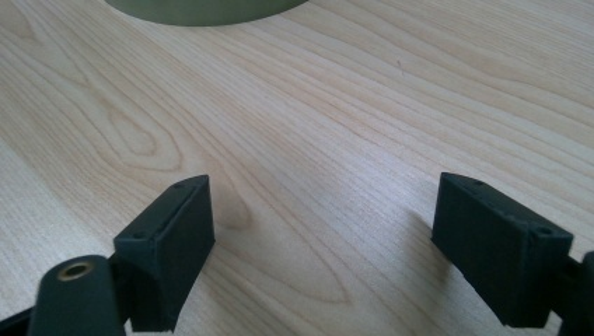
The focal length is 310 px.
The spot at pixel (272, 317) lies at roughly 8.7 centimeters from the camera.
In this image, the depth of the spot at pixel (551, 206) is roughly 10.2 centimeters.
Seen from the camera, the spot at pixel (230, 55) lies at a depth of 14.3 centimeters.
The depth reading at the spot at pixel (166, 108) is 12.7 centimeters.
